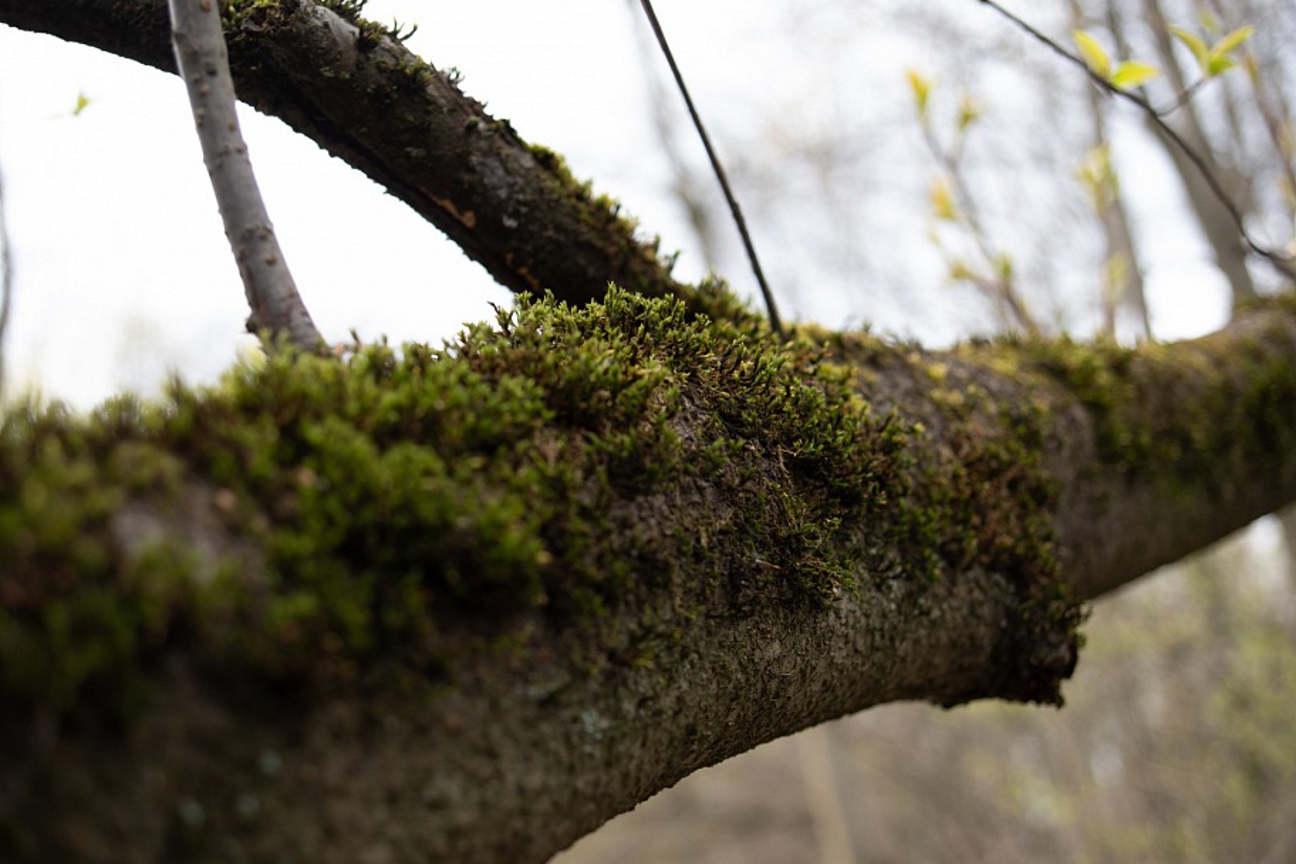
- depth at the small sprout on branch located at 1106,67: 12.8 inches
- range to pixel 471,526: 6.8 inches
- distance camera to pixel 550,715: 6.9 inches
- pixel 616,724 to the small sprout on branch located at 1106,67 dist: 10.1 inches
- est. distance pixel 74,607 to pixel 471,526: 2.2 inches
